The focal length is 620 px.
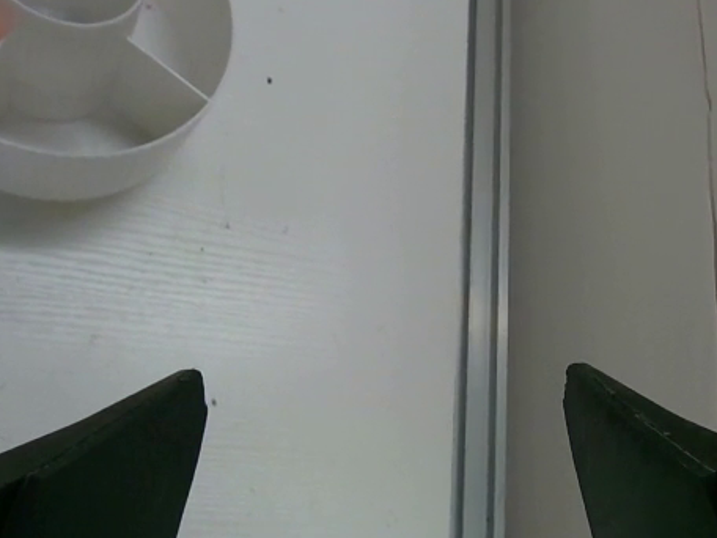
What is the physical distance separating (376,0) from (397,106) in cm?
8.3

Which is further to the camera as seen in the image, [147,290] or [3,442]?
[147,290]

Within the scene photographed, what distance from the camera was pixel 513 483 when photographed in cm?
47.0

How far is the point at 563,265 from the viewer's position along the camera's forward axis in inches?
19.06

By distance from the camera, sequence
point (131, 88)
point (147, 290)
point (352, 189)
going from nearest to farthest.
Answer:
point (131, 88)
point (147, 290)
point (352, 189)

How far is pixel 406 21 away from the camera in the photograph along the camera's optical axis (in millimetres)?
489

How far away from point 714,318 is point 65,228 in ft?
1.264

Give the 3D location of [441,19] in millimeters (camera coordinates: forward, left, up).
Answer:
(508, -68, 202)

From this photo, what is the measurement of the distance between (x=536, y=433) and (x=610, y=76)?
28.8cm

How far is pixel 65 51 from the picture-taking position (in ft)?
0.858

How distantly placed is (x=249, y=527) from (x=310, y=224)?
189mm

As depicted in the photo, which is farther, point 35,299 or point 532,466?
point 532,466

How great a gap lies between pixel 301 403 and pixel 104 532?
287 millimetres

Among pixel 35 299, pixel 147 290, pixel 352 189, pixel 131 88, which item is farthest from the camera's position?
pixel 352 189

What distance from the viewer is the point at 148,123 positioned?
329mm

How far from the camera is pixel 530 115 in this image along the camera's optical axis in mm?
548

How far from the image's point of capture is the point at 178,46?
1.051ft

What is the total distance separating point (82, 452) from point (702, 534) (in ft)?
0.290

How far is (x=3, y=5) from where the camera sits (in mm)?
243

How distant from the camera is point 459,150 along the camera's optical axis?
0.491m

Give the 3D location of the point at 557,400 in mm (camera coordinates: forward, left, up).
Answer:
(459, -152, -100)

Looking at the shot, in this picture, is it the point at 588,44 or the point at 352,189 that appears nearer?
the point at 352,189

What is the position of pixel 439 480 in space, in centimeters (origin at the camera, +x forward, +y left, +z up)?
(42.1, -5.6, -14.6)
